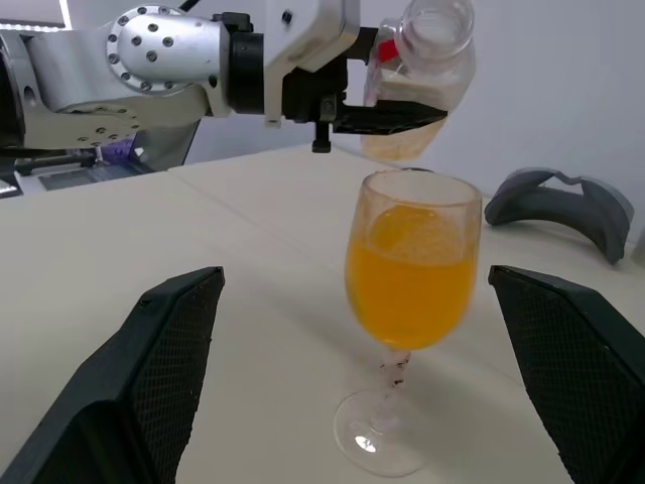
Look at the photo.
In terms of distance to the camera, which is greater: the orange drink at [407, 286] or the bottle at [424, 72]? The bottle, it's more distant.
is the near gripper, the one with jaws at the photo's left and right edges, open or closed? It's open.
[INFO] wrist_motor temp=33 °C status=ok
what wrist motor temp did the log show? The log showed 33 °C.
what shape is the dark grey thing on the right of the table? A curved arch
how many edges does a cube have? A cube has 12 edges.
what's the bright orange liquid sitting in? A stemmed glass
Please compute the straight-line distance between the orange drink at [407, 286] and the bottle at [424, 72]. Roughly 127 mm in a straight line.
I wonder if point [377, 254] is further away from the camera than point [144, 88]. No
